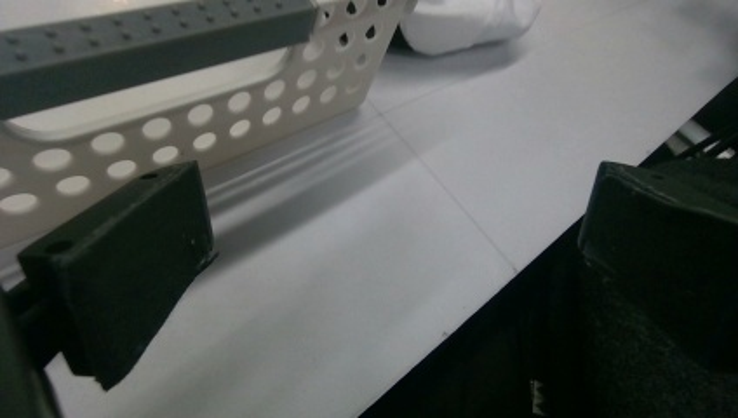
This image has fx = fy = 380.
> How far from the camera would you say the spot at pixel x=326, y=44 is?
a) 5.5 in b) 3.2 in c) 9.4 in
a
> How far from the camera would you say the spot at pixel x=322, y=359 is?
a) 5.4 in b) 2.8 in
a
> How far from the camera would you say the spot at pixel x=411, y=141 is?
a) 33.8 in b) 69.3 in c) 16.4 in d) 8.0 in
d
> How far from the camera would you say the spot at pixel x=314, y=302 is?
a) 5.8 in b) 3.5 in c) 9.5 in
a
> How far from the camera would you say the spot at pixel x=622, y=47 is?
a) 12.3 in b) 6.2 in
a
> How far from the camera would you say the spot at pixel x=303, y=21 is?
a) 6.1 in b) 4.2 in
b
